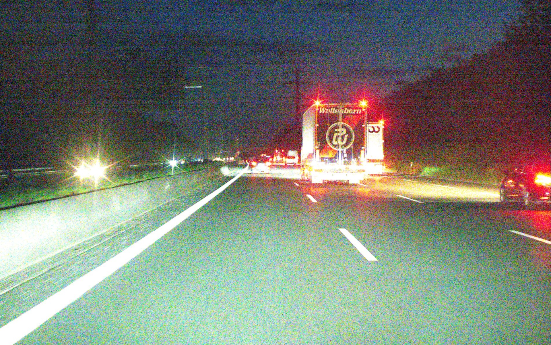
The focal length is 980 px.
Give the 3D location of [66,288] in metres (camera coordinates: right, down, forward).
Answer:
(-2.40, 1.38, 11.41)

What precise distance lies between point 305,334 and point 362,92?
1491 inches

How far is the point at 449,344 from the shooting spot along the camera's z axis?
320 inches

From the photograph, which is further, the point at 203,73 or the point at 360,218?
the point at 203,73

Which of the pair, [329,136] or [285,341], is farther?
[329,136]

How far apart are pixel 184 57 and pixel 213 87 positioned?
3.66 m

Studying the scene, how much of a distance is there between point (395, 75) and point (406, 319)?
36882 millimetres

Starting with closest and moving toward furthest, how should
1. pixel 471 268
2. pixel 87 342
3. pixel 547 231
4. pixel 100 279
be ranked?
pixel 87 342
pixel 100 279
pixel 471 268
pixel 547 231

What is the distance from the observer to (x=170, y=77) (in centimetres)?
7877

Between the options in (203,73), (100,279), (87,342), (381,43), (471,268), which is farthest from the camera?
(203,73)

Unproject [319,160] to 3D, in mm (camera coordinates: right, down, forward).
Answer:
(2310, -421, 49440)

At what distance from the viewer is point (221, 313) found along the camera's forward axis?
966 centimetres

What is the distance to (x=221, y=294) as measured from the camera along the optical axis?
36.2 ft

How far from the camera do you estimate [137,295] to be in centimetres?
1092

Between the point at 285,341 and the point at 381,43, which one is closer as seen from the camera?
the point at 285,341

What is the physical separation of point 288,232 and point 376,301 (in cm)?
927

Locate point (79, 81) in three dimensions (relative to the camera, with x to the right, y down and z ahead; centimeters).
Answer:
(-1528, -681, 7745)

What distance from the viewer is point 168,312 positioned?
32.0ft

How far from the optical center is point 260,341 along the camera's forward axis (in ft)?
27.0

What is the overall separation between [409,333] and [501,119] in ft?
241

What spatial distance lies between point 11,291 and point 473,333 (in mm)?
5322

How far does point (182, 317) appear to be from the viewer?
958 centimetres

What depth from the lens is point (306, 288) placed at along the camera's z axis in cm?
1163
